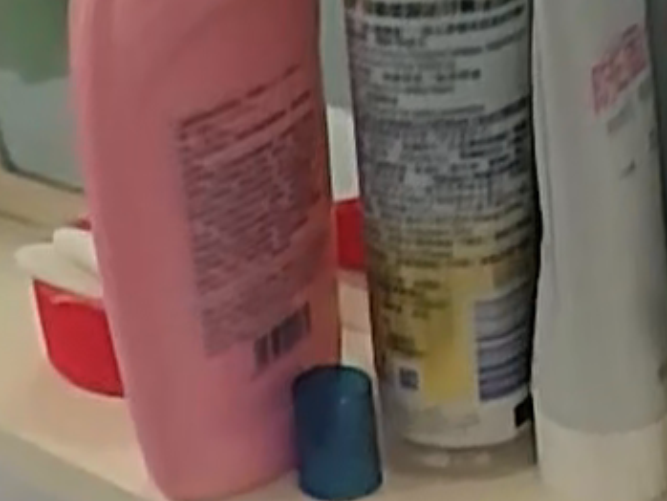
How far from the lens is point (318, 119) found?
0.35 m

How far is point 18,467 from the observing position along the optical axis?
0.38 meters

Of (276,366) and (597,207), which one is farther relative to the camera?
(276,366)

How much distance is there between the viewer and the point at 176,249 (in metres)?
0.32

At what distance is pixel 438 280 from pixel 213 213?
52mm

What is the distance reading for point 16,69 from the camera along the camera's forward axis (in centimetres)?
72.9

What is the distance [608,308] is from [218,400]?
88 millimetres

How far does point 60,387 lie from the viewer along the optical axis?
399 mm

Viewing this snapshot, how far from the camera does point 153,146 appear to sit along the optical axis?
12.22 inches

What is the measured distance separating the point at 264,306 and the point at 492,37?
0.08 meters

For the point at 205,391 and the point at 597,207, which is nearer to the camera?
the point at 597,207

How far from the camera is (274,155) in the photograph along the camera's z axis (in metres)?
0.33

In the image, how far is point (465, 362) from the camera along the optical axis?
0.34m

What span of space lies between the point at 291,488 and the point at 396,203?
0.07 meters

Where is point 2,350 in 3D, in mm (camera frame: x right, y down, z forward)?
(-94, 28, 417)

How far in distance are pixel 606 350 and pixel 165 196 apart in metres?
0.10

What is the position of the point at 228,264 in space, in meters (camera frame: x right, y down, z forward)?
(-0.023, 0.003, 0.326)

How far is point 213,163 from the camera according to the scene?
315 millimetres

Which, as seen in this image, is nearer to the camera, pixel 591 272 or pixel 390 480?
pixel 591 272

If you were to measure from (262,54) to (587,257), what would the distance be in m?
0.08

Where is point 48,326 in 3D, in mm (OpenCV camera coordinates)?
(-76, 20, 392)
